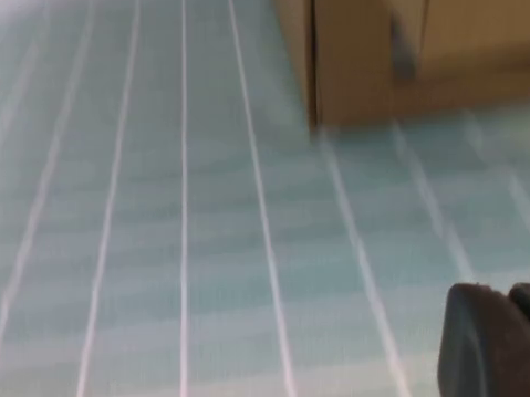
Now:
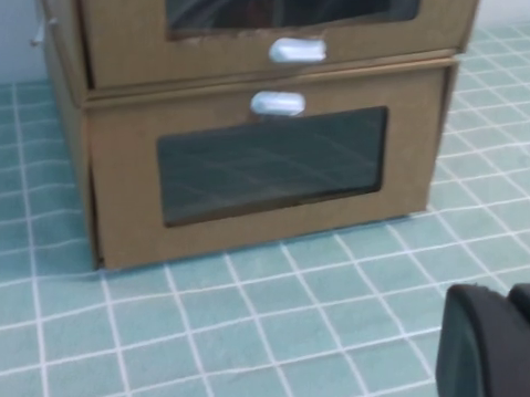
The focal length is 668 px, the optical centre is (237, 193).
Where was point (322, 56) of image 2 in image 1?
out of view
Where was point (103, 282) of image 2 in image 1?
[323, 145]
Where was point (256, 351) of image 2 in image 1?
[507, 212]
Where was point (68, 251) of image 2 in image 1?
[285, 118]
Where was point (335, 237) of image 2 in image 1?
out of view
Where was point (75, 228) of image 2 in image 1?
[292, 100]
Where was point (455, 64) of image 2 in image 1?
out of view
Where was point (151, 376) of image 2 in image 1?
[381, 227]
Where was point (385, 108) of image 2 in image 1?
out of view
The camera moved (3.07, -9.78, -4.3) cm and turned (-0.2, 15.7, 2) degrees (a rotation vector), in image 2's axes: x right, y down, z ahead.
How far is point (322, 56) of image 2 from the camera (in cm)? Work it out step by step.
Same point in image 1: out of view, so can't triangulate
Depth by eye ≈ 43.7 cm
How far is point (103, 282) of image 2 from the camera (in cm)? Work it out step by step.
Same point in image 1: (323, 145)
Lens distortion: small
Without the rotation = (323, 145) rotated by (0.2, -15.7, -2) degrees = (137, 143)
Parallax in y = 143 − 282 = -139 px
Pixels from centre = 143 − 193 = -50 px
Depth = (focal length × move down − pixels from centre × move ahead) ÷ parallax = (668 × (-9.78) − (-50) × (-4.3)) ÷ (-139) = (-6533.04 − 215) ÷ (-139) = -6748.04 ÷ (-139) = 48.5 cm
